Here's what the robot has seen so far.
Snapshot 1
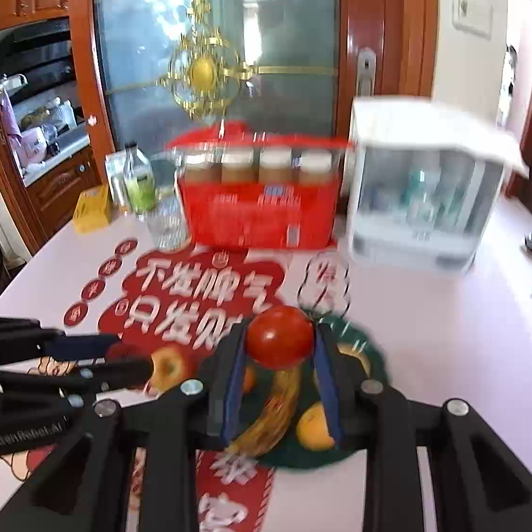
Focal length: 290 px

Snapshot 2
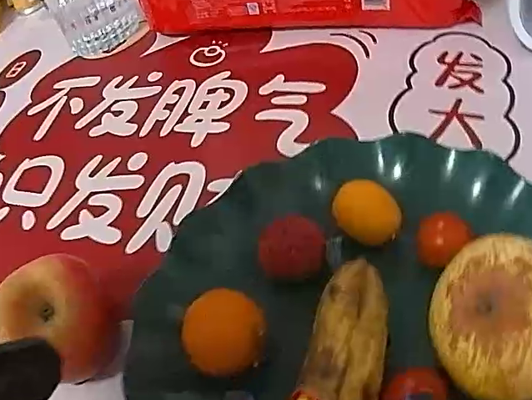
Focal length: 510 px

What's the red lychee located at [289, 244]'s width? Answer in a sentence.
That'd be about 1.3 inches.
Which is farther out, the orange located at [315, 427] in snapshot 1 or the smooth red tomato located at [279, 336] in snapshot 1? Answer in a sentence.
It would be the orange.
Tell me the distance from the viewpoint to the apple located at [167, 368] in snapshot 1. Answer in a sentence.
The apple located at [167, 368] in snapshot 1 sits about 12.9 inches away.
